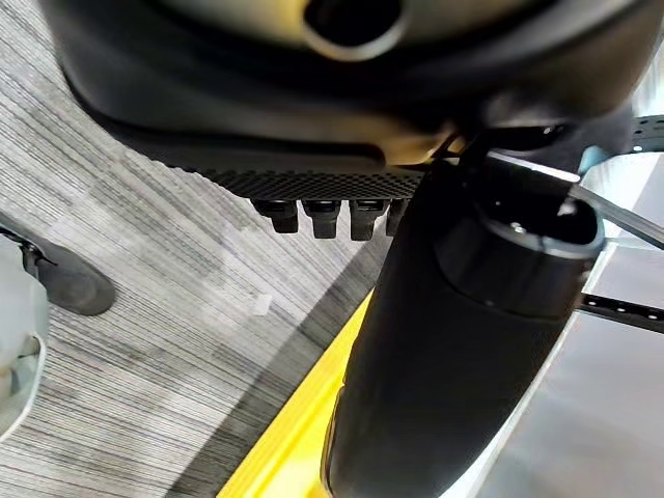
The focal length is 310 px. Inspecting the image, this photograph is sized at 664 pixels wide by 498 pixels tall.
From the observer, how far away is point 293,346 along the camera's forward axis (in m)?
0.620

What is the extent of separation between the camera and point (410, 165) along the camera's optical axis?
2.63 inches

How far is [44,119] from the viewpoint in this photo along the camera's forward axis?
0.369 metres

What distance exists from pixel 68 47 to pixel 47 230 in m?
0.487

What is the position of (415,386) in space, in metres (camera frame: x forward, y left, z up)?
(0.078, -0.017, -0.032)

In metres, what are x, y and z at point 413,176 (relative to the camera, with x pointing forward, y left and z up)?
(0.082, -0.017, 0.022)

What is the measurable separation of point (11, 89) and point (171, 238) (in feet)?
0.784

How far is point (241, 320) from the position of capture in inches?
21.65

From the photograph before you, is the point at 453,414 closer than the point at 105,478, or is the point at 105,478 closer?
the point at 453,414

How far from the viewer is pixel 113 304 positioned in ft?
1.446

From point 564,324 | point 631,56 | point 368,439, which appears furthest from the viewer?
point 368,439

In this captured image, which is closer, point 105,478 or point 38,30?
point 38,30

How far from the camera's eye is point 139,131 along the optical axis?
5.2 cm

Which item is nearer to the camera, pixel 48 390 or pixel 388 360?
pixel 388 360

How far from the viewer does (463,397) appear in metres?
0.076

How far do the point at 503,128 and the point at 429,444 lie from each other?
0.080 metres

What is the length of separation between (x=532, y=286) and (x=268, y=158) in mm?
57

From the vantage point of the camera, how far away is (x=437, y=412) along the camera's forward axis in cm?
8.0

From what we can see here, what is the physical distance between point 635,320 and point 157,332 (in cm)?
84.3

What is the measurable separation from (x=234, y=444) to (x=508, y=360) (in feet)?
2.154

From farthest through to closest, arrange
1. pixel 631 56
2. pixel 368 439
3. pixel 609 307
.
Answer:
pixel 609 307, pixel 368 439, pixel 631 56

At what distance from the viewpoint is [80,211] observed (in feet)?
1.325

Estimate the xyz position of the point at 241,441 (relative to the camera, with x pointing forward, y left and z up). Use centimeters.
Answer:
(58.9, 20.2, -34.6)
